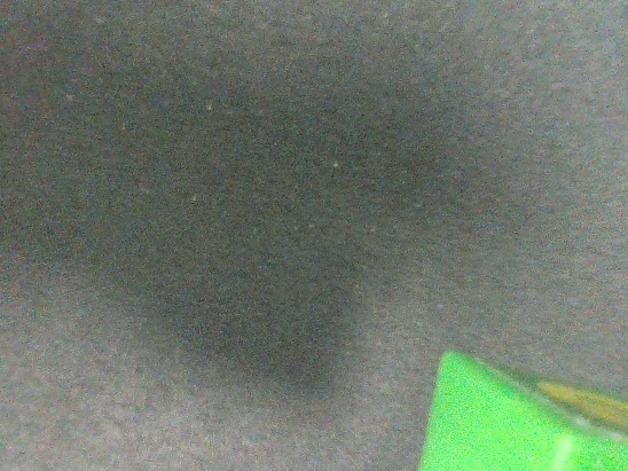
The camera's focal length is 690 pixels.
**How far is the spot at (10, 102) from where the picture was taken?
A. 15.0 centimetres
B. 9.4 centimetres**
A.

**What's the distance to the spot at (138, 197) from the camera position?
A. 15.0 centimetres
B. 31.0 centimetres**
A.

**the depth at the spot at (267, 441)?
A. 33.2 centimetres
B. 6.9 centimetres
C. 15.2 centimetres**
C.

**How far is it from the spot at (267, 441) over to the spot at (138, 197)?
A. 6.0 centimetres
B. 3.4 centimetres**
A.

**Estimate depth: the spot at (212, 108).
A. 42.3 centimetres
B. 15.0 centimetres
C. 9.0 centimetres
D. 25.2 centimetres**
B.

**Need depth of the spot at (574, 358) from the camera.
A. 9.5 centimetres
B. 15.3 centimetres**
B.

